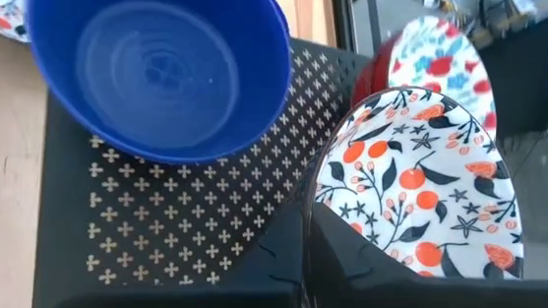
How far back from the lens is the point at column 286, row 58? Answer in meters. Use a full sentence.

The point at column 286, row 58 sits 0.182 m from the camera.

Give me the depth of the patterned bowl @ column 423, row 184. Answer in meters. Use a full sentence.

The scene depth at the patterned bowl @ column 423, row 184 is 0.163 m.

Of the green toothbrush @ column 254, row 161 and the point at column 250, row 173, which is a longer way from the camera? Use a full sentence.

This image doesn't seem to have a green toothbrush in it.

